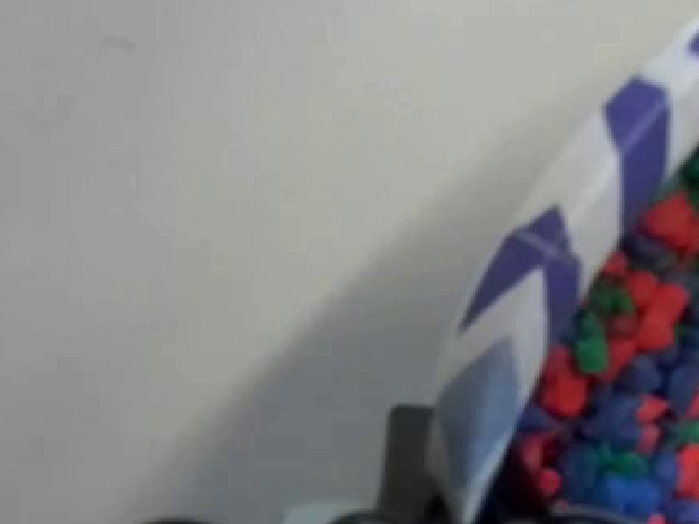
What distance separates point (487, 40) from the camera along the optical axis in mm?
259

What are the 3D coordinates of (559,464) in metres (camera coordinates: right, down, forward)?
(0.033, 0.033, 0.195)

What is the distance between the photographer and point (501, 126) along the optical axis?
0.269 meters

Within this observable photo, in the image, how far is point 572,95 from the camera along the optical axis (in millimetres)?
276

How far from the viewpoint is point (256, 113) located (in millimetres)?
237

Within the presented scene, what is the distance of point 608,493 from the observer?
0.196 meters

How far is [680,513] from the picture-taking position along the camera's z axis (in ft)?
0.663

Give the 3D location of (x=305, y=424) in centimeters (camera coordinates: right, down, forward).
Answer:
(-1.0, 3.7, 27.1)

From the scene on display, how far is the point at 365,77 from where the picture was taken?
247 mm

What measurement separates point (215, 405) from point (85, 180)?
2.38 inches

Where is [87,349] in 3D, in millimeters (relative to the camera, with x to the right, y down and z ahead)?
(-53, 17, 236)

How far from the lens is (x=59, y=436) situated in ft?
0.788

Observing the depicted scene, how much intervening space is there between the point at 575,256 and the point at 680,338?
71 mm

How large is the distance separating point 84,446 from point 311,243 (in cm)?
6.4

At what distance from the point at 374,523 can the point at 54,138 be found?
0.117 m

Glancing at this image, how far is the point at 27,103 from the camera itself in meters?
0.213

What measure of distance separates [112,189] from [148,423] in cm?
5.3
